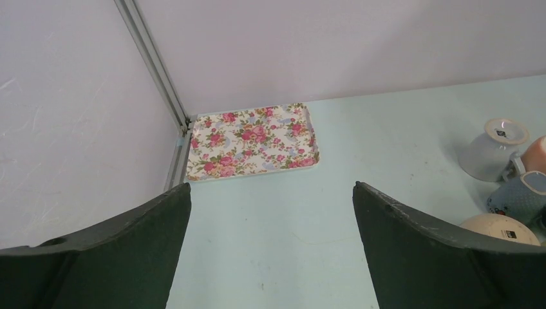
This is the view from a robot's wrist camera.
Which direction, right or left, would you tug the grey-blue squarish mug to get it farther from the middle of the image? right
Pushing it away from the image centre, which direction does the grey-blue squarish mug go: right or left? right
